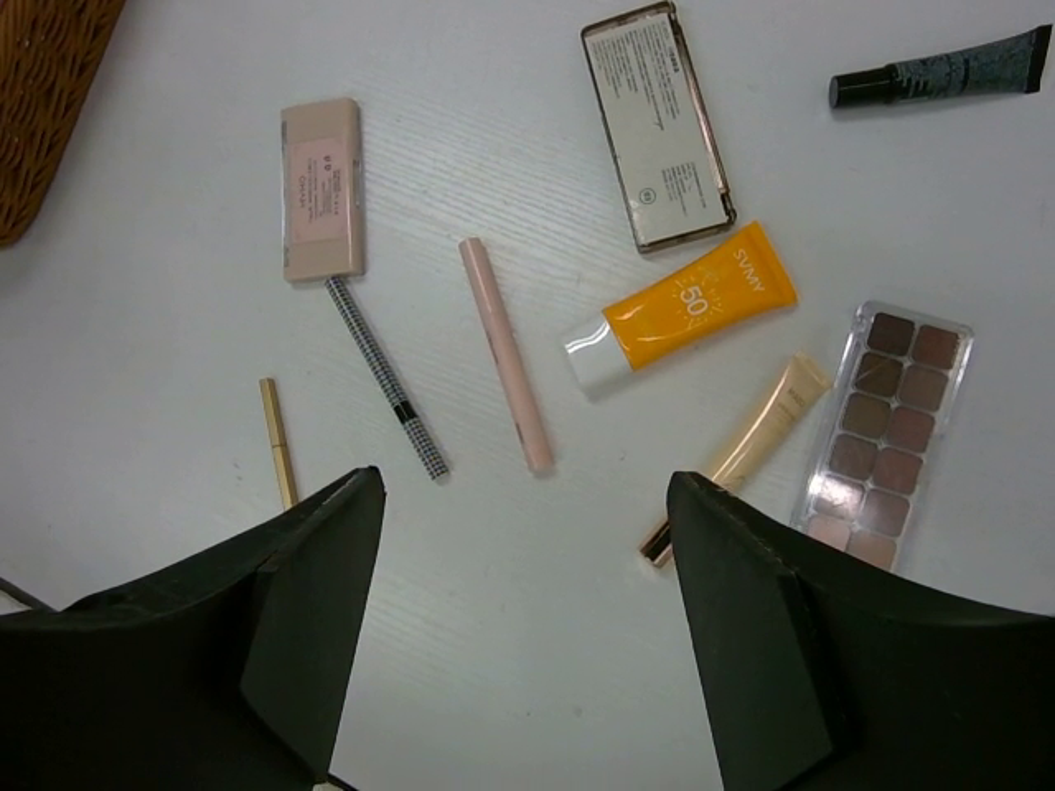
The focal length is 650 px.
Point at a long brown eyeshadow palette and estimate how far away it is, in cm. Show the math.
Pixel: (899, 379)
Endpoints: (828, 416), (935, 451)
Size in pixels = √((935 − 828)² + (451 − 416)²) = 113 px
Real size ≈ 5.0 cm
Depth = focal length × real size ÷ size in pixels = 650 × 5.0 ÷ 113 = 28.8 cm
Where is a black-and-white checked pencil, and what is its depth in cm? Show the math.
Pixel: (350, 312)
Endpoints: (330, 277), (441, 476)
Size in pixels = √((441 − 330)² + (476 − 277)²) = 228 px
Real size ≈ 12.8 cm
Depth = focal length × real size ÷ size in pixels = 650 × 12.8 ÷ 228 = 36.5 cm
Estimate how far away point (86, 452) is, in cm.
38.9
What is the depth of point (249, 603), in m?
0.08
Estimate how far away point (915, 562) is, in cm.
30.4
